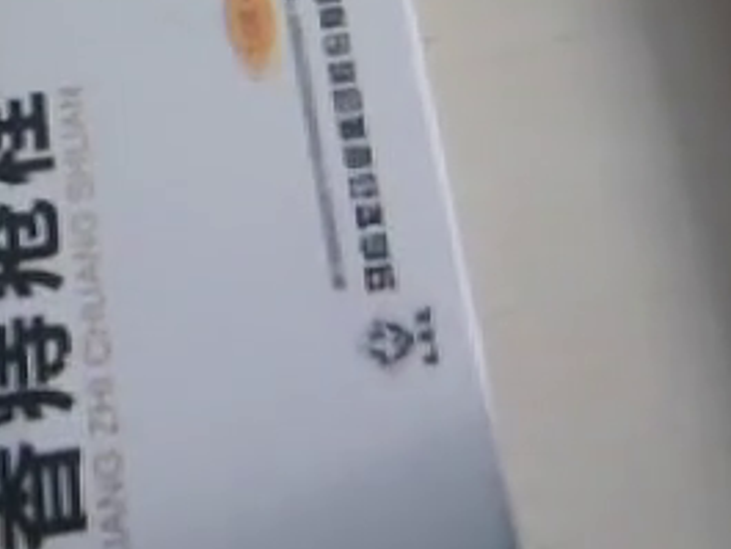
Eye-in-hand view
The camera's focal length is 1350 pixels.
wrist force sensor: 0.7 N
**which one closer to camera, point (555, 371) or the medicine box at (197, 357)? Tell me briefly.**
The medicine box at (197, 357), I think.

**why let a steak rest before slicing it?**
Resting helps the meat hold on to its juices when you cut it.

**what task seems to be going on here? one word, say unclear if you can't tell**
Unclear

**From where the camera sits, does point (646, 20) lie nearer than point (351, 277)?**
Nope.

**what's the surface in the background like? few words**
plain beige surface

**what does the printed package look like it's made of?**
It looks like thin printed cardboard.

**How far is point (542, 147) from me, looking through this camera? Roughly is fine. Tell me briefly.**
Depth: 7 in.

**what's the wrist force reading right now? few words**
0.7 N

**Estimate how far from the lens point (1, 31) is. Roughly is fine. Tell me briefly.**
Point (1, 31) sits about 5 in away.

